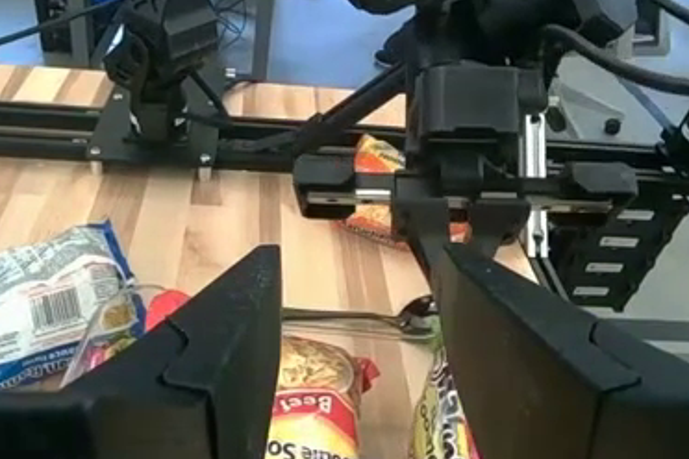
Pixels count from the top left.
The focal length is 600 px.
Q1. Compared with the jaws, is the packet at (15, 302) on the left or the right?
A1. Left

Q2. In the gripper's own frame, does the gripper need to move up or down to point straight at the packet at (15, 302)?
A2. Down

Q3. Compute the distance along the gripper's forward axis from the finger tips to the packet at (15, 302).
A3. 24.8 centimetres

